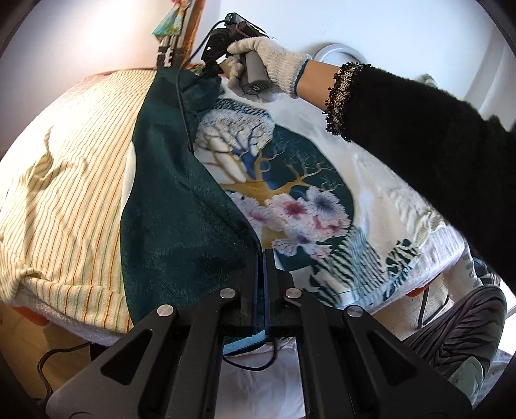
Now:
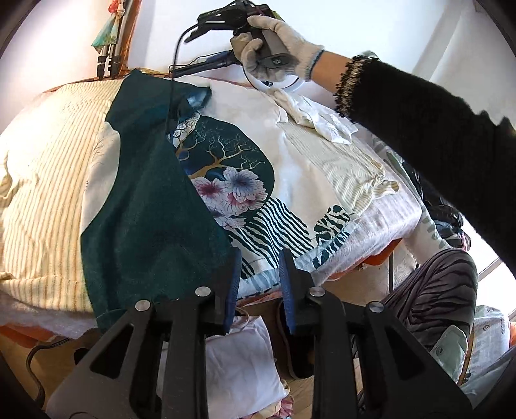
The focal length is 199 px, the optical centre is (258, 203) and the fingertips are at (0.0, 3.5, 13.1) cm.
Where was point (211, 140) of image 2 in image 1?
[291, 154]
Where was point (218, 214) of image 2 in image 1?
[305, 240]
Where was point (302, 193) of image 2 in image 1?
[375, 222]
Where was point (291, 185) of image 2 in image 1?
[367, 212]
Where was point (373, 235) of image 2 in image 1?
[428, 270]
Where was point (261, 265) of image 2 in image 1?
[348, 297]
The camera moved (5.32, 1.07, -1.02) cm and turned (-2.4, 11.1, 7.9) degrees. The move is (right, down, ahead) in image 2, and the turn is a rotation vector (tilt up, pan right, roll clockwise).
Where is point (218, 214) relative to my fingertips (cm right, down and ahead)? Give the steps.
Same point in image 1: (305, 240)
Lens distortion: small
With the camera's turn undone = (305, 240) rotated by (2.4, -11.1, -7.9) degrees = (269, 227)
Parallax in x = 269 - 218 = 51 px
Pixels from centre = 269 - 258 = 11 px
Depth = (focal length * move right - pixels from centre * move ahead) / parallax = (199 * 5.32 - 11 * (-1.02)) / 51 = (1058.68 - (-11.22)) / 51 = 1069.9 / 51 = 21.0 cm
Right of the camera = (x - centre x) * depth / focal length = (218 - 258) * 21.0 / 199 = -4.2 cm
Down from the camera = (y - centre y) * depth / focal length = (214 - 203) * 21.0 / 199 = 1.2 cm
Offset = (right, down, depth) - fingertips = (-4.2, 1.2, 21.0) - (0.0, 3.5, 13.1) = (-4.2, -2.3, 7.9) cm
Would closing now pinch that exact spot? no
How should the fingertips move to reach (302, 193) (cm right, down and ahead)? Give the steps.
Same point in image 1: (375, 222)
Lens distortion: too large to triangulate
Depth by eye ≈ 28.0 cm
Right of the camera = (x - centre x) * depth / focal length = (302 - 258) * 28.0 / 199 = 6.2 cm
Down from the camera = (y - centre y) * depth / focal length = (193 - 203) * 28.0 / 199 = -1.4 cm
Offset = (right, down, depth) - fingertips = (6.2, -1.4, 28.0) - (0.0, 3.5, 13.1) = (6.2, -4.9, 14.9) cm
Would closing now pinch that exact spot? no
